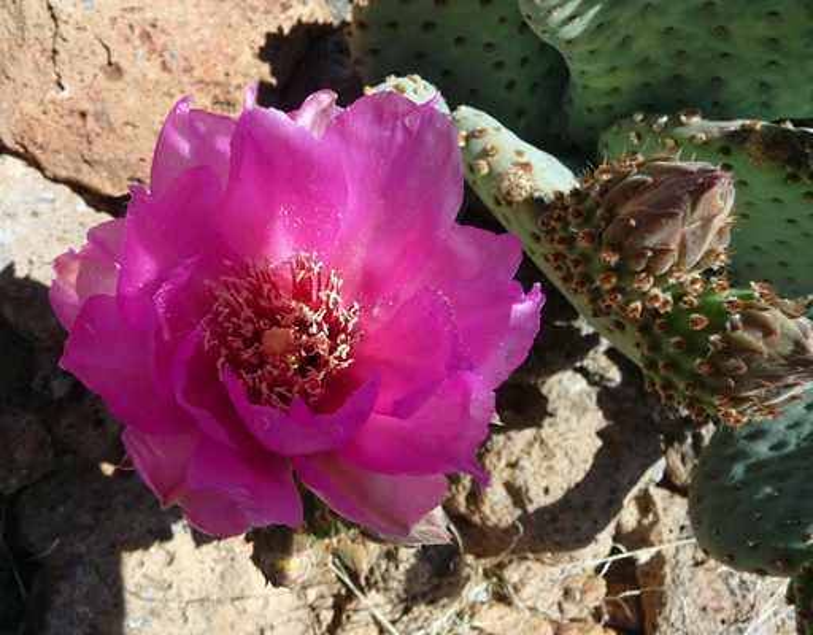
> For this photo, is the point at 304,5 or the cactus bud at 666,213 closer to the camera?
The cactus bud at 666,213
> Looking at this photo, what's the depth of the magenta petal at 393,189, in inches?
About 6.8 inches
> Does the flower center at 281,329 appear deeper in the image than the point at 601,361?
No
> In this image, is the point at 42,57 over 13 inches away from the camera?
No
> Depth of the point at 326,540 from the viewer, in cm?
About 19.3 centimeters
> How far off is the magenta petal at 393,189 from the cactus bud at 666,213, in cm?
About 4.7 centimeters
